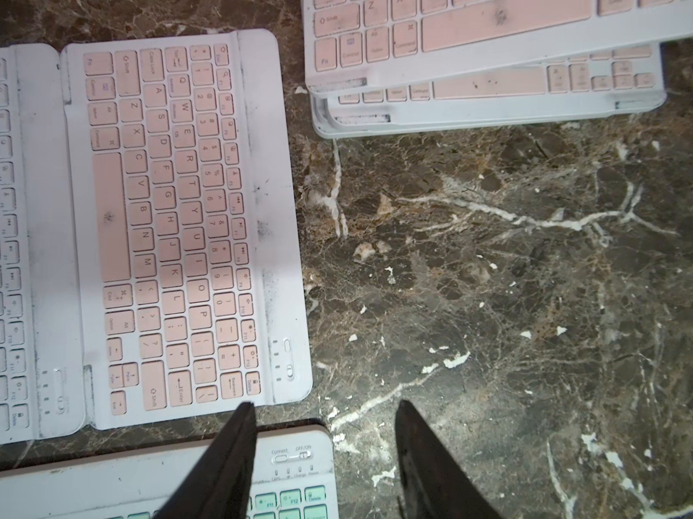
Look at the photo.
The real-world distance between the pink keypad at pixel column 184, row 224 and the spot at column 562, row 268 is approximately 0.287 m.
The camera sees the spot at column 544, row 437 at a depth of 0.235 m.
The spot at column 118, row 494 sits 0.188 m from the camera.
